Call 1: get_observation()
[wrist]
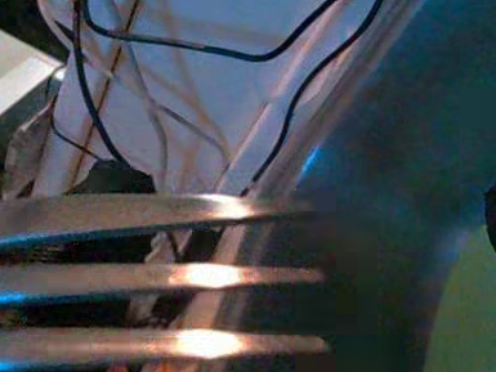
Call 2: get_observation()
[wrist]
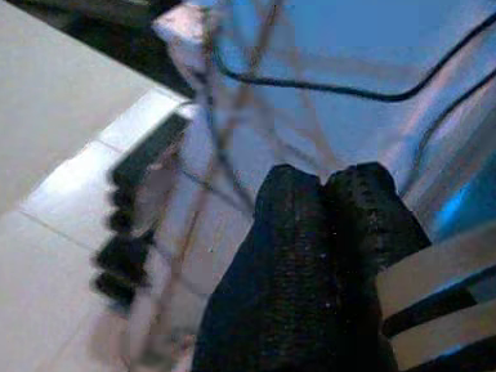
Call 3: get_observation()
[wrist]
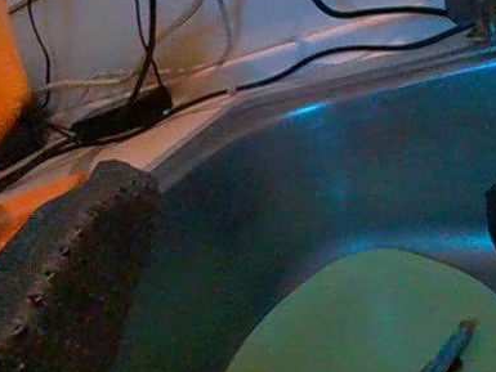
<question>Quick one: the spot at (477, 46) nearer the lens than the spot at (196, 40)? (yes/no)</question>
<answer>Yes</answer>
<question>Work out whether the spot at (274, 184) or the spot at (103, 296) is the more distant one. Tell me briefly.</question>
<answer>It's the spot at (274, 184).</answer>
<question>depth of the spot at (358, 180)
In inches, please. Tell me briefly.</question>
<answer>Estimated at 17.7 inches.</answer>
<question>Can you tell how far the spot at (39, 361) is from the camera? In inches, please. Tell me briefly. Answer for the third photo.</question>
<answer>Around 2.5 inches.</answer>
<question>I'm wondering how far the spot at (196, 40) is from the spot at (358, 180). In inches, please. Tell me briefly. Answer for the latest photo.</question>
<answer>roughly 11.0 inches</answer>
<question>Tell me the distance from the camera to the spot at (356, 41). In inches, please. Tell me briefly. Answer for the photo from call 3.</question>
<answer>Approximately 19.0 inches.</answer>
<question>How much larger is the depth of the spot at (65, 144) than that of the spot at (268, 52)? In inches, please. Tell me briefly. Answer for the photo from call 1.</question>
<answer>The spot at (65, 144) sits 4.4 inches further back.</answer>
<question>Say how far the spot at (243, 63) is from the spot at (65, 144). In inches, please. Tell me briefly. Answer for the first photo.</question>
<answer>approx 9.2 inches</answer>
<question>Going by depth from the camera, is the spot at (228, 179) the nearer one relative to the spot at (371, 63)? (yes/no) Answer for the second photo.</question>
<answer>No</answer>
